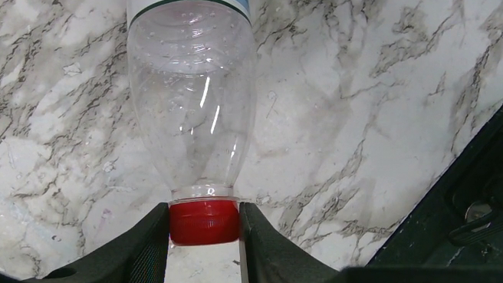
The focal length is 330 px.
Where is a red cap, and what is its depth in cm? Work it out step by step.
Position in the image: (205, 220)
Edges: (203, 200), (205, 244)
Apparent size = √((205 - 203)² + (244 - 200)²) = 44 px
Real size ≈ 1.7 cm
Distance = focal length · real size / apparent size = 330 · 1.7 / 44 = 12.8 cm
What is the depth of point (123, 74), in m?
0.23
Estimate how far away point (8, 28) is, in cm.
20.8
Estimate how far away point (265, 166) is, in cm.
25.7
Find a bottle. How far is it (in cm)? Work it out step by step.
Position in the image: (192, 49)
Edges: (136, 113), (254, 113)
Apparent size = 254 - 136 = 118 px
Real size ≈ 5.5 cm
Distance = focal length · real size / apparent size = 330 · 5.5 / 118 = 15.4 cm
